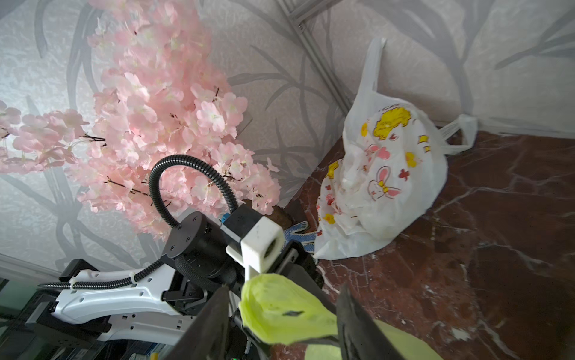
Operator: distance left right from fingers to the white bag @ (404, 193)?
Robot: 0.224 m right
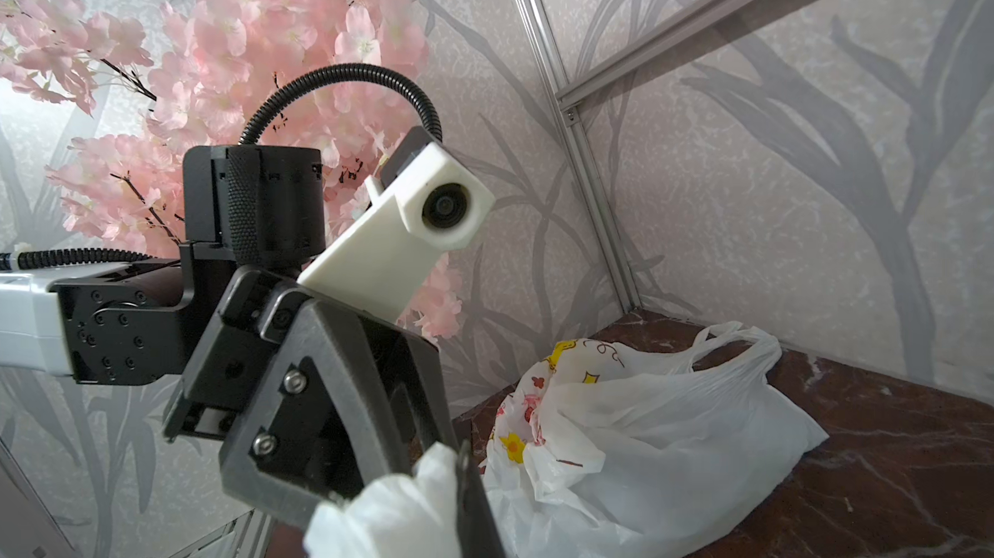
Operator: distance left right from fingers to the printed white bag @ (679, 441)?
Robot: 0.224 m right
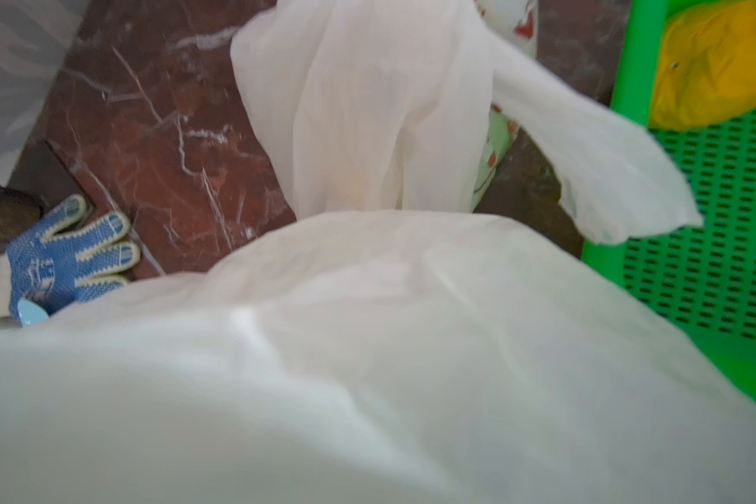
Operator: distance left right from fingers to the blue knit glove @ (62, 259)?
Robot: 0.349 m left
